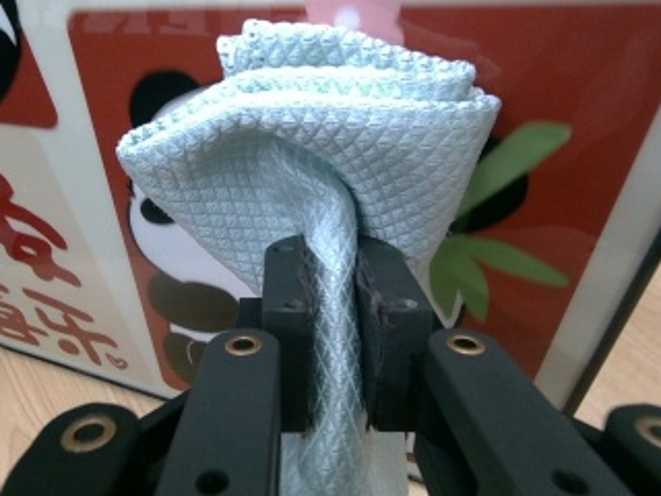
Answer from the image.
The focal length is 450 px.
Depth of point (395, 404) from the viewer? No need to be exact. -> approximately 8 centimeters
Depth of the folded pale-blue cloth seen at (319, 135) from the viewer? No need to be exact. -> approximately 8 centimeters
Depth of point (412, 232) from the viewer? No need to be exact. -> approximately 9 centimeters
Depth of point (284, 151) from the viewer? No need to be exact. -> approximately 9 centimeters
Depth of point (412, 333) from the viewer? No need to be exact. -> approximately 8 centimeters
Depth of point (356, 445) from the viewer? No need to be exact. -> approximately 8 centimeters
